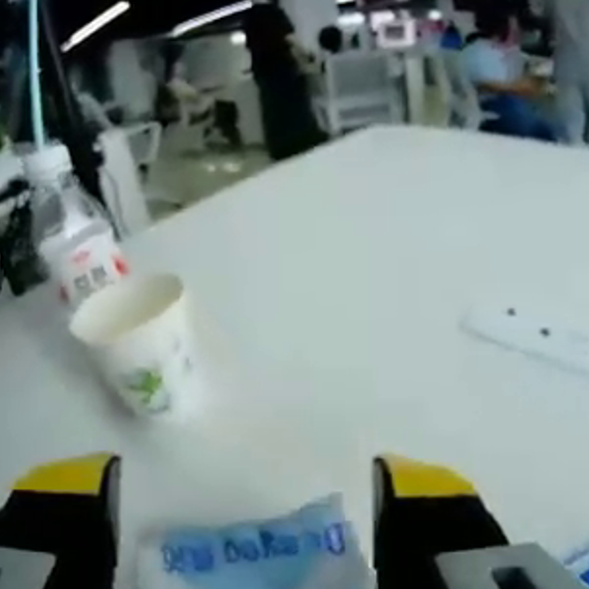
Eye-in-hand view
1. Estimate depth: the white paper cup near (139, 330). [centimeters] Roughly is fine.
~22 cm.
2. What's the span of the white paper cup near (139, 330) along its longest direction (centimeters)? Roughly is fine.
~9 cm.
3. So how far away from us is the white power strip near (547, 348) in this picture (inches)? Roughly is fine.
~9 in.
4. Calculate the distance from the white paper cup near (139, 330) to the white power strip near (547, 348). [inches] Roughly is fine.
~11 in.
